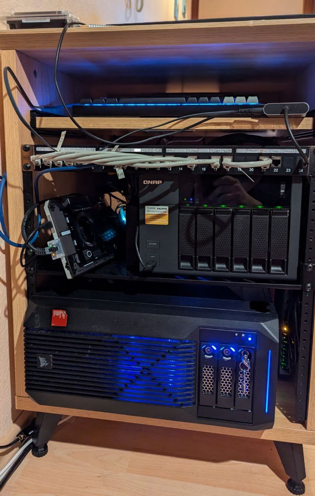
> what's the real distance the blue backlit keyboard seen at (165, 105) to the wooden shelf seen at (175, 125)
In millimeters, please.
52
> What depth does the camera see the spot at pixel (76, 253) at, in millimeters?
879
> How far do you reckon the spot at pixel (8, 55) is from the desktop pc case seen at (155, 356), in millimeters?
567
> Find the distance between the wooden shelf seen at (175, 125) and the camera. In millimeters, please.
839
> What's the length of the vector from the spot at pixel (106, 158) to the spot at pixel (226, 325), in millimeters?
338
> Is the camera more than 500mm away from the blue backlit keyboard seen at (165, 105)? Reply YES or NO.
YES
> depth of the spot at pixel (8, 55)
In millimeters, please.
849
